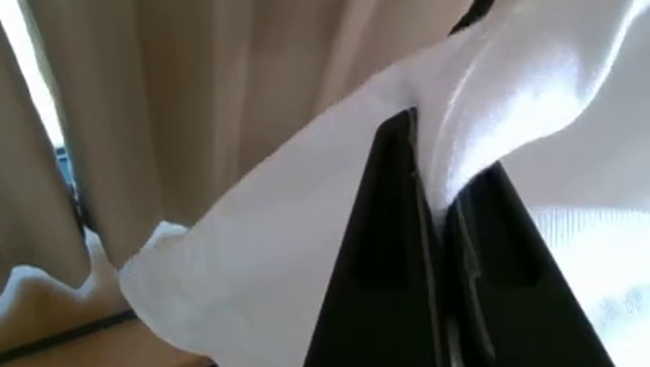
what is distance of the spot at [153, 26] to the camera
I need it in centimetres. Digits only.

68

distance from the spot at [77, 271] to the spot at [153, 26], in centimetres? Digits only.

60

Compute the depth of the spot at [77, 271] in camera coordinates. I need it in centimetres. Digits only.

108

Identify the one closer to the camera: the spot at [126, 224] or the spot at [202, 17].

spot at [202, 17]

